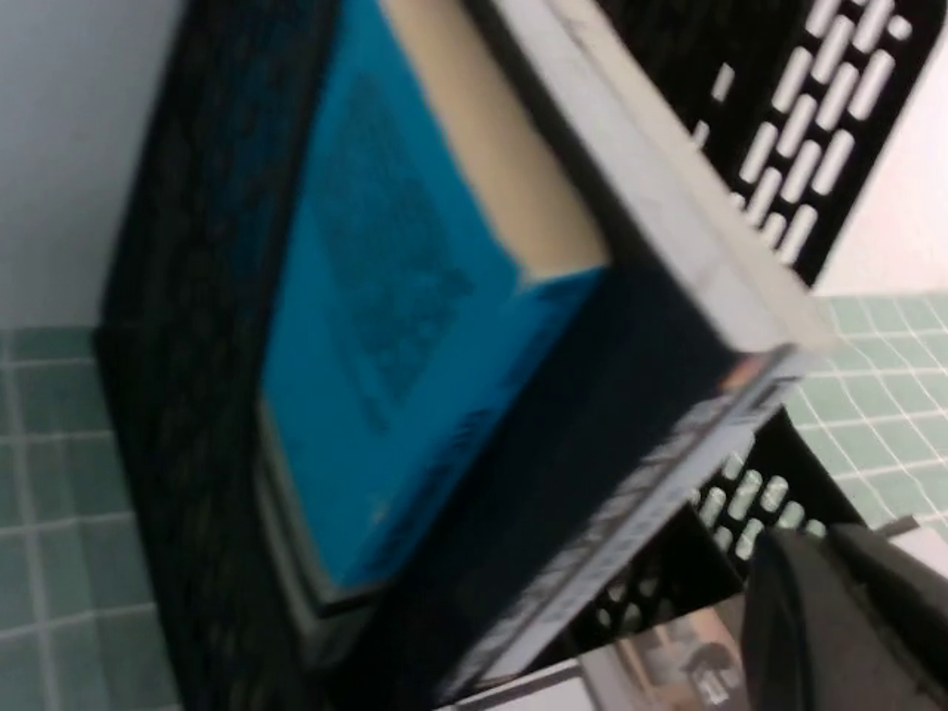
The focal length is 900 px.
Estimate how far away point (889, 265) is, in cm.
78.9
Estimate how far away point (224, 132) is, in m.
0.29
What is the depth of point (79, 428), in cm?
40.9
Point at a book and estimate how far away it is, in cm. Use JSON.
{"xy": [446, 252], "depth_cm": 18.2}
